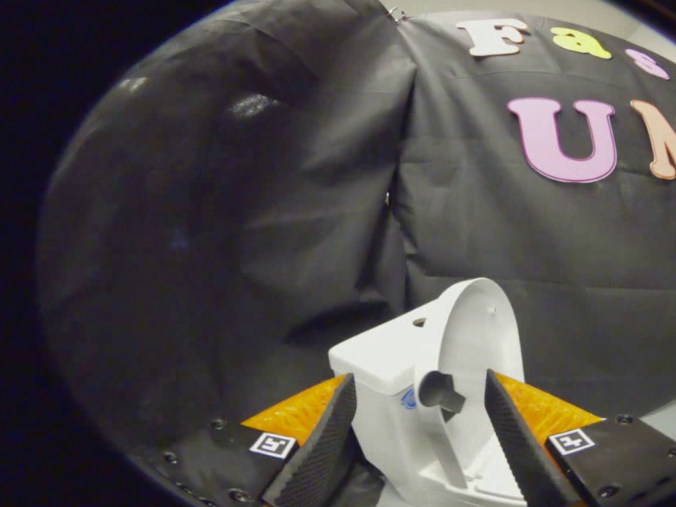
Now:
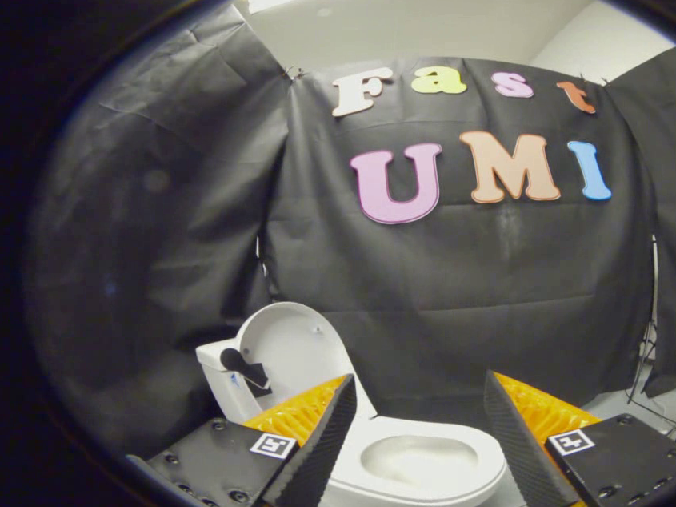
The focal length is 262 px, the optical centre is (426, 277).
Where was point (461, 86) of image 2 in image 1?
[605, 52]
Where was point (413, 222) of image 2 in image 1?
[588, 183]
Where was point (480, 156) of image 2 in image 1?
[652, 127]
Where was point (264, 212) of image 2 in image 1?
[397, 152]
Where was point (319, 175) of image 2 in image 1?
[464, 115]
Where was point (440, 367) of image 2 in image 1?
[587, 350]
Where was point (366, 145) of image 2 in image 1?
[523, 90]
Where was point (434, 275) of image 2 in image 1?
[606, 249]
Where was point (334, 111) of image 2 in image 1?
[472, 51]
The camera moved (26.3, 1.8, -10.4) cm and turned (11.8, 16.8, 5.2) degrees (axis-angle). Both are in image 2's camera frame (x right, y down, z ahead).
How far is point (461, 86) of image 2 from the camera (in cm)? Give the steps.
In image 1: (605, 52)
Lens distortion: too large to triangulate
Depth by eye ≈ 77.5 cm
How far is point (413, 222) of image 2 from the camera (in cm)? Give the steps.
In image 1: (588, 183)
Lens distortion: too large to triangulate
Depth by eye ≈ 79.9 cm
